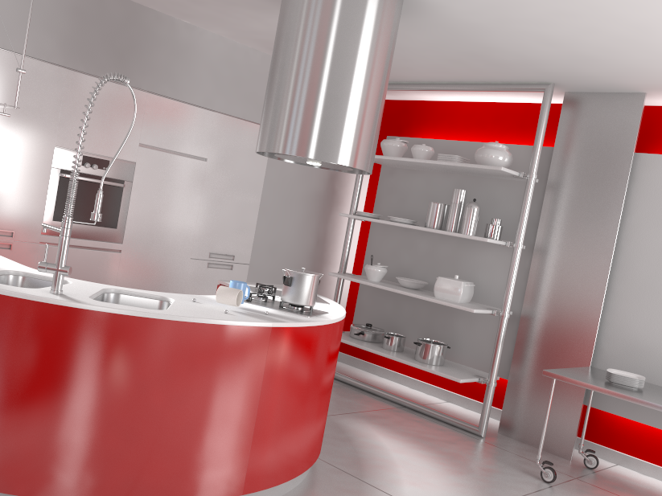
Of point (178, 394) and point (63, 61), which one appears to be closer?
point (178, 394)

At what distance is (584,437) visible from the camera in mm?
4842

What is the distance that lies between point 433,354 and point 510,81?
2.11 meters

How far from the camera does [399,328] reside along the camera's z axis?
617 centimetres

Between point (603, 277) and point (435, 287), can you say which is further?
point (435, 287)

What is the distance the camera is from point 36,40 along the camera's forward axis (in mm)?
4594

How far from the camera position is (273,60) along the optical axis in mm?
3790

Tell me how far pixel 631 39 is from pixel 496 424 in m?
3.11

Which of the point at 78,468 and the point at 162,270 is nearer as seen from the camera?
the point at 78,468

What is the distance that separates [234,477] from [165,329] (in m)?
0.77

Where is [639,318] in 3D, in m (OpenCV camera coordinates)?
(2.09, 0.48, 4.77)

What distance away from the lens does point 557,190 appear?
17.0 ft

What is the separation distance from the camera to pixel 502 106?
602cm

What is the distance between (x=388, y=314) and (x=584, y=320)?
1.84m

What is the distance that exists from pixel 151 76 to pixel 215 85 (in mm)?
559

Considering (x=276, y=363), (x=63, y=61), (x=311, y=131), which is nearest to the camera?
(x=276, y=363)

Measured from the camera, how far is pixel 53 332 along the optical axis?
2768mm

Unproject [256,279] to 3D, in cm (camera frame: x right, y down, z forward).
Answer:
(-64, 27, 617)

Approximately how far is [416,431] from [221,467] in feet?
7.40

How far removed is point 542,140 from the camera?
505 cm

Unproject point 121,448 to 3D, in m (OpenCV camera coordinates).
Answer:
(-0.83, 0.80, 2.84)

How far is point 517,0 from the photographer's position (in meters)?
3.53

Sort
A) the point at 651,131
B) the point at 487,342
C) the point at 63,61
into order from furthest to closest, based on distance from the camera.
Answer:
the point at 487,342
the point at 651,131
the point at 63,61
